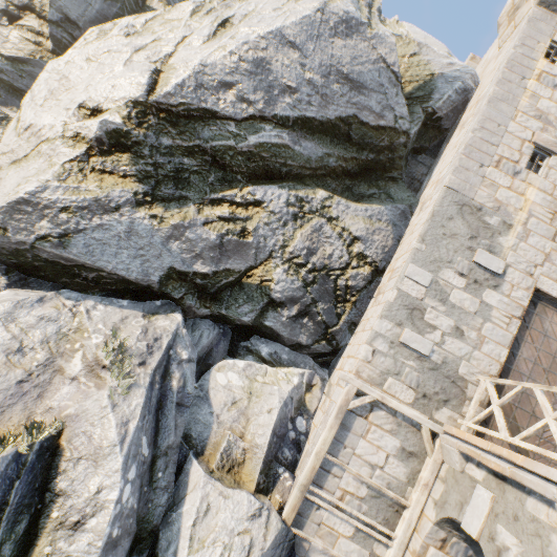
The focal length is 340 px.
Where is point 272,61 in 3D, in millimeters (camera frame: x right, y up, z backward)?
(-153, 5579, -8861)

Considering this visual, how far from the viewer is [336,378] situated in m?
8.62

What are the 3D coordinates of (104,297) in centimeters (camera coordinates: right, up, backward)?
(-395, -45, -770)

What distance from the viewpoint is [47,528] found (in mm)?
4858

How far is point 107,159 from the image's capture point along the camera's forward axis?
7.78 meters

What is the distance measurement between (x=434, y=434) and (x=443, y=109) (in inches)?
388

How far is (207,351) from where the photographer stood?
8.60 meters

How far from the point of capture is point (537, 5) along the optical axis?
9.74 metres

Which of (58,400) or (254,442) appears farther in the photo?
(254,442)

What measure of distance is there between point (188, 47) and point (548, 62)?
9815 millimetres

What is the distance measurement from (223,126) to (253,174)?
135 centimetres

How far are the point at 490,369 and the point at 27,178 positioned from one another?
446 inches

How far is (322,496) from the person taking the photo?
6.87m

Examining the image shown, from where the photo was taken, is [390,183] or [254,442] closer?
[254,442]

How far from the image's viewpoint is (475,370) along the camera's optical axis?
296 inches

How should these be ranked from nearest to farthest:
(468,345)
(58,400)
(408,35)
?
(58,400) → (468,345) → (408,35)

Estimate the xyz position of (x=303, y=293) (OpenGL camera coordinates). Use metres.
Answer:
(0.69, -0.42, -9.07)

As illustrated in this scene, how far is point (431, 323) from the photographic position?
25.4 ft

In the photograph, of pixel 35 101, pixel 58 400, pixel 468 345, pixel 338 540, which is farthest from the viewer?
pixel 35 101

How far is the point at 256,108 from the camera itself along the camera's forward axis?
8.62m

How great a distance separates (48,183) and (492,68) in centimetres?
1294

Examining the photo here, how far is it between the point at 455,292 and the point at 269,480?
606 cm

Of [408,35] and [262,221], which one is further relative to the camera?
[408,35]
